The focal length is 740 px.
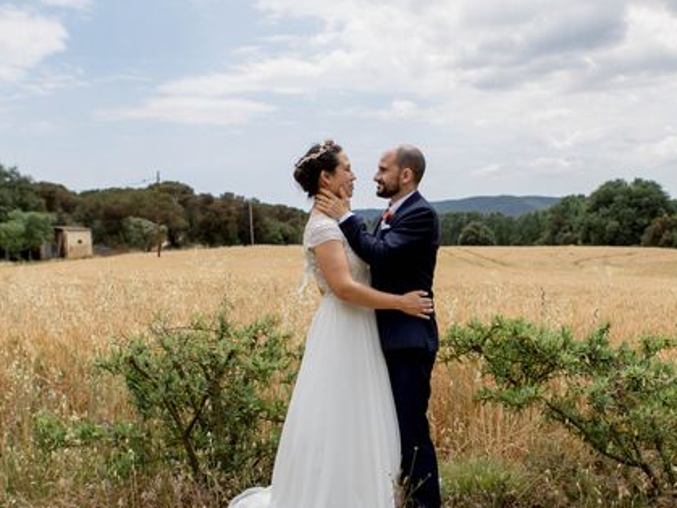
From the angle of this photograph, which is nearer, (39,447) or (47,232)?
(39,447)

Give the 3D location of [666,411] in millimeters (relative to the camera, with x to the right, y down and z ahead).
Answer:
(1897, 911, 4259)

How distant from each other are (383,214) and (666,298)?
16.2 meters

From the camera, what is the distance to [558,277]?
3520 centimetres

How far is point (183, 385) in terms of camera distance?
4.54 meters

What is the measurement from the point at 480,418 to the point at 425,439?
188cm

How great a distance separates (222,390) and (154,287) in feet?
43.5

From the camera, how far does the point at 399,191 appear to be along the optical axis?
420 cm

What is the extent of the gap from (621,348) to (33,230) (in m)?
81.7

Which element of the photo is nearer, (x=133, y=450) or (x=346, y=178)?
(x=346, y=178)

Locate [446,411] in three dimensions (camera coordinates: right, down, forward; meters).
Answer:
(0.93, 1.36, 6.37)

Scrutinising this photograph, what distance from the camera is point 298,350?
5356 mm

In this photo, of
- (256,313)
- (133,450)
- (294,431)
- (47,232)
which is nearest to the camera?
(294,431)

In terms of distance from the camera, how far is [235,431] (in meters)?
4.80

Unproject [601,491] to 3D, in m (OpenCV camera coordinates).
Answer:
(1.71, 1.54, 4.81)

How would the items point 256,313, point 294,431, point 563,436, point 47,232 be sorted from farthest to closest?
1. point 47,232
2. point 256,313
3. point 563,436
4. point 294,431

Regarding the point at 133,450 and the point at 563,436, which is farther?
the point at 563,436

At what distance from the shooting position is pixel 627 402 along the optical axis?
14.1ft

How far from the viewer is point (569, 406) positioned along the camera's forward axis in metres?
4.66

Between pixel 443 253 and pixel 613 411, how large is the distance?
172 ft

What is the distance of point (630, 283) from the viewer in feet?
88.3

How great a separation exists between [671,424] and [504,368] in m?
1.06

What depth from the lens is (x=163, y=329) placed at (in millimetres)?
4778
